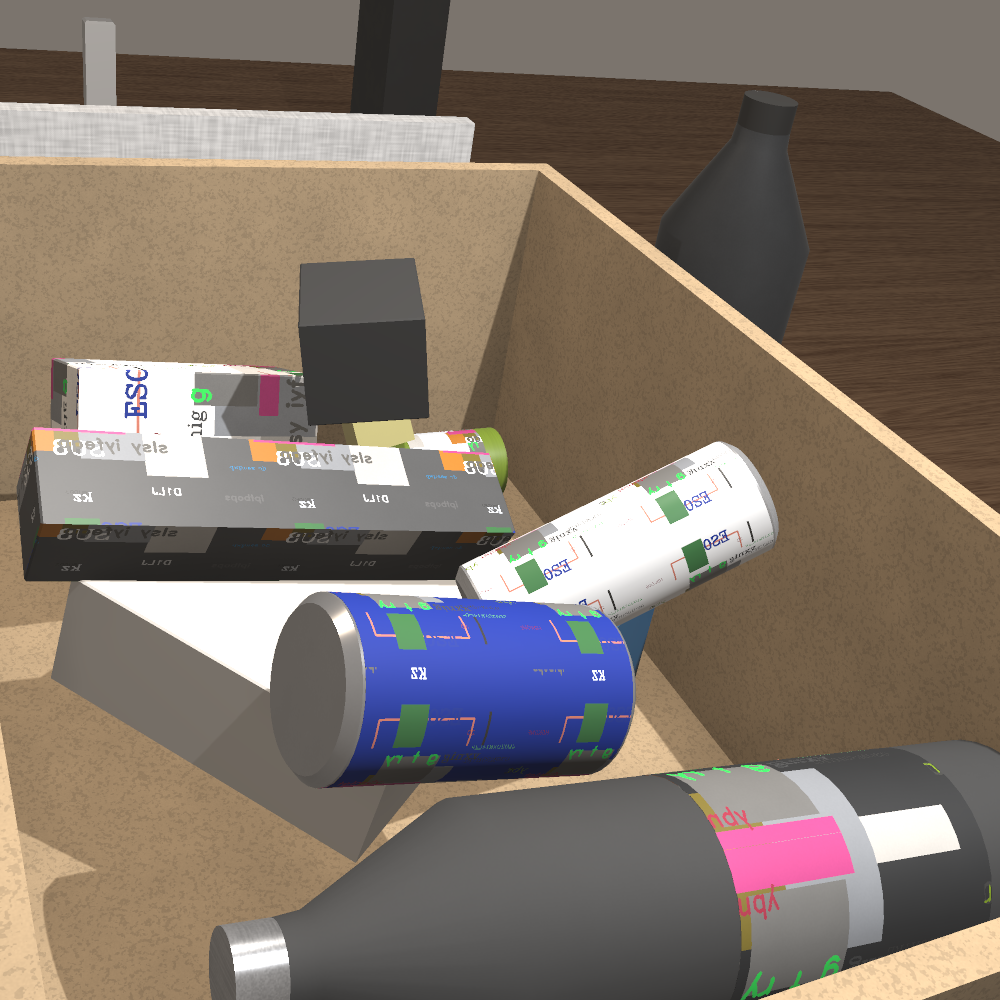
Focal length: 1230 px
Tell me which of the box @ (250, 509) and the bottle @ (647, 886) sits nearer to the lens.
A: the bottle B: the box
A
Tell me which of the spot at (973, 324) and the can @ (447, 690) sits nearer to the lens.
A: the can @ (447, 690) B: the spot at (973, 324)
A
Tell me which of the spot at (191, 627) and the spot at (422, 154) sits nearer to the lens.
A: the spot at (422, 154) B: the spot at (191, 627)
B
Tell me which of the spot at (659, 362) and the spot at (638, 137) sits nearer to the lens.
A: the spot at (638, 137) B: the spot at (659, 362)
B
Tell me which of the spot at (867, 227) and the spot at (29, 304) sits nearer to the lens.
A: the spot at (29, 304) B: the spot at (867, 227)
A
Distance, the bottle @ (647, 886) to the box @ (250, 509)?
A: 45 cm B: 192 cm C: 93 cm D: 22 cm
D
